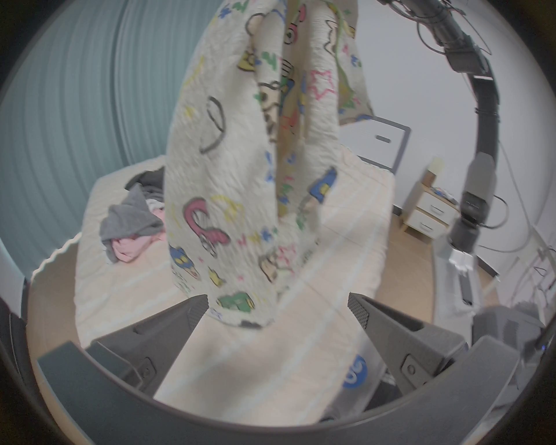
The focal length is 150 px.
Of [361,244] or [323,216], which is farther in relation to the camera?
[323,216]

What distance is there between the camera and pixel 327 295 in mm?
266

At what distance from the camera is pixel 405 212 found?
113.4 centimetres

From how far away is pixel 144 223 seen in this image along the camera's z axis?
0.933 ft

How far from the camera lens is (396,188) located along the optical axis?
47.69 inches

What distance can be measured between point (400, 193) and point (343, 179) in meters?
0.962

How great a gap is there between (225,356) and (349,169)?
108.4cm

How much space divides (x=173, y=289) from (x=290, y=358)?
0.241 m

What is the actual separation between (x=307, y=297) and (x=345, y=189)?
22.25 inches

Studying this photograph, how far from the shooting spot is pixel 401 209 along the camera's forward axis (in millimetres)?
1246

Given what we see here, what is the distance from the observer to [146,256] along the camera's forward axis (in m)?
0.282

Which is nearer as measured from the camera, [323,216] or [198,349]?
[198,349]

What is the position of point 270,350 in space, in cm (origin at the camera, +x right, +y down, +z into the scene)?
(-1.0, 19.5, 18.5)

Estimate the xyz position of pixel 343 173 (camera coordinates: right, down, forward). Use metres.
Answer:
(0.390, -0.287, 0.814)

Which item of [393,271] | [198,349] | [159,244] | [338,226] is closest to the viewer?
[198,349]

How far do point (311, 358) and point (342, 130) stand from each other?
67.71 inches

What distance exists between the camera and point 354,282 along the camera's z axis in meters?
0.295

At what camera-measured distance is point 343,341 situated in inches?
8.02

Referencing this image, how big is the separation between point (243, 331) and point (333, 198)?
54.0 cm

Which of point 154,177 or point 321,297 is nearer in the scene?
point 321,297

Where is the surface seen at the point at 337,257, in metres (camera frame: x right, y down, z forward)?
(0.145, 0.084, 0.345)

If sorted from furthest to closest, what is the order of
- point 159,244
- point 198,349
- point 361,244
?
point 361,244 > point 159,244 > point 198,349

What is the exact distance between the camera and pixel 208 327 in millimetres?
201
